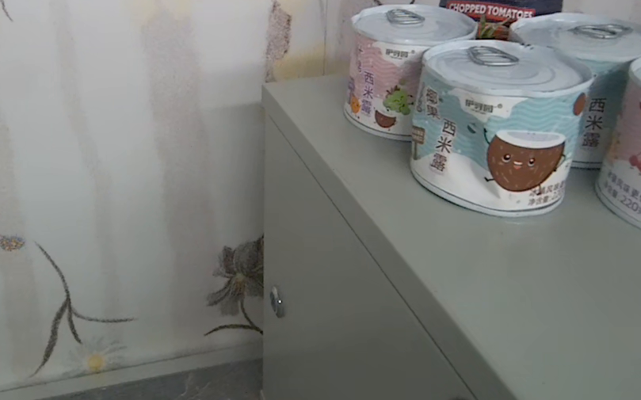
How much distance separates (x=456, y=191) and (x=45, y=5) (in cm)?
36.8

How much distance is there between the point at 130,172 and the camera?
541 mm

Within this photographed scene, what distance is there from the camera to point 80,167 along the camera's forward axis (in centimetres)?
51.4

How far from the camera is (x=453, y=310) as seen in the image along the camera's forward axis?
0.244 m

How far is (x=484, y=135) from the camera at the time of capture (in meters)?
0.286

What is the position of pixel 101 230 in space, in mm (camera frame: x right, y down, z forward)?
(-239, 34, 559)

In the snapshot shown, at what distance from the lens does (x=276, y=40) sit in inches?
21.41

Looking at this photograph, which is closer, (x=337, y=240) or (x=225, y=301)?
(x=337, y=240)

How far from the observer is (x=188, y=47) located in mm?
505

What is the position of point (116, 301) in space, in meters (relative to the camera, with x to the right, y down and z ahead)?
(-0.240, 0.114, 0.611)

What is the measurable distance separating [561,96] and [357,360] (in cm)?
17.3

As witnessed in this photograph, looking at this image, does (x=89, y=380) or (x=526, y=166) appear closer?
(x=526, y=166)

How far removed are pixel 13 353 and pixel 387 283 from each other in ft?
1.660

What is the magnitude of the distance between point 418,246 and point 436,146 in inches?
2.27

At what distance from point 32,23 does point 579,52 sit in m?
0.411

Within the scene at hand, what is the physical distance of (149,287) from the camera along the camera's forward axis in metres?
0.620

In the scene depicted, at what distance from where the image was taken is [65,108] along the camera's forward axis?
0.478 meters

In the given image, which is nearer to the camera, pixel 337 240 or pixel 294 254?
pixel 337 240

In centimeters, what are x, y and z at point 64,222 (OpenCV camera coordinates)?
(-27.4, 2.6, 53.5)

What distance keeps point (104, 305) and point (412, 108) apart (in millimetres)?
437

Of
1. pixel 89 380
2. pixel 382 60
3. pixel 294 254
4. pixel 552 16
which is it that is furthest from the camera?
pixel 89 380

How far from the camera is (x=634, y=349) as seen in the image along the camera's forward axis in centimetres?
24.1

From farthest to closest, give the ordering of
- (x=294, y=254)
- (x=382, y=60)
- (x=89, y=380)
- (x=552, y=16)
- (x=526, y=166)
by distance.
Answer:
(x=89, y=380) > (x=294, y=254) > (x=552, y=16) > (x=382, y=60) > (x=526, y=166)
